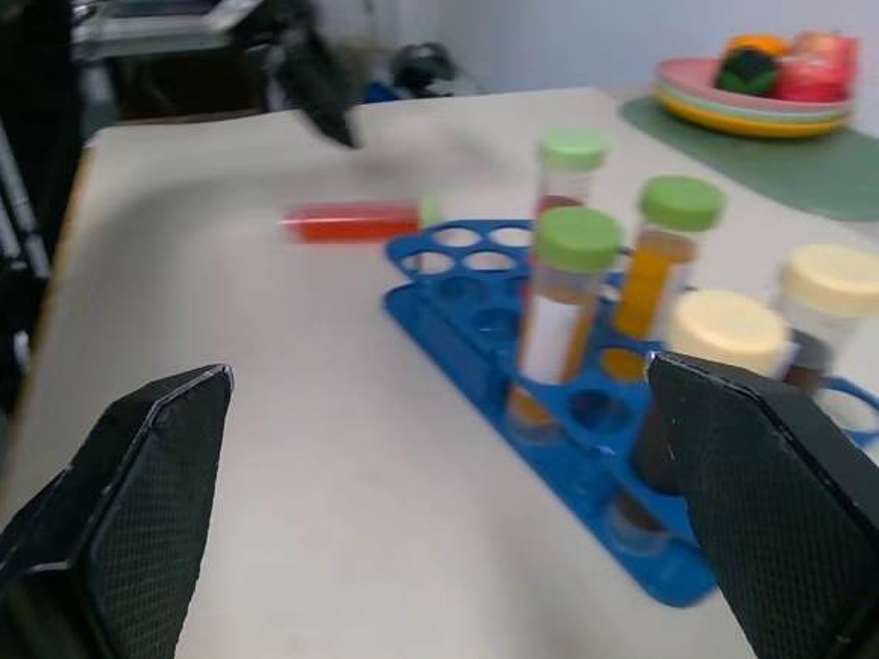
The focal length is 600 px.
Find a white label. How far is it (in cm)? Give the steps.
Pixel: (553, 318)
Endpoints: (528, 336), (570, 346)
Size in pixels = √((570 − 528)² + (346 − 336)²) = 43 px
Actual size ≈ 1.8 cm
Distance from the camera = focal length × actual size ÷ size in pixels = 600 × 1.8 ÷ 43 = 25.1 cm
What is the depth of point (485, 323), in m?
0.316
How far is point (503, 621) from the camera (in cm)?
22.7
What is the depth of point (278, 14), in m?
0.372
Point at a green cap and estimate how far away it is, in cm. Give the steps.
Pixel: (578, 238)
Endpoints: (535, 240), (622, 240)
Size in pixels = 622 − 535 = 87 px
Actual size ≈ 3.4 cm
Distance from the camera = focal length × actual size ÷ size in pixels = 600 × 3.4 ÷ 87 = 23.4 cm
